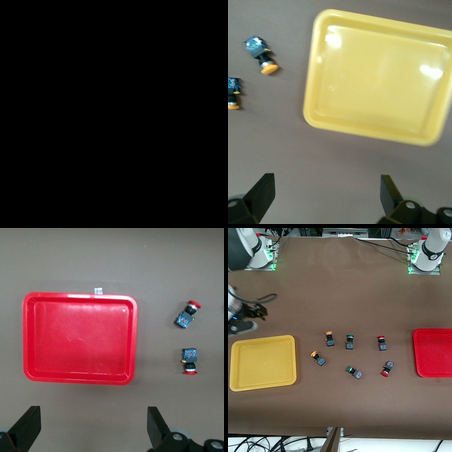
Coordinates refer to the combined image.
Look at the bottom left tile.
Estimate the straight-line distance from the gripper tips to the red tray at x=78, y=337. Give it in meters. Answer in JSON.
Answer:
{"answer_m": 0.407}
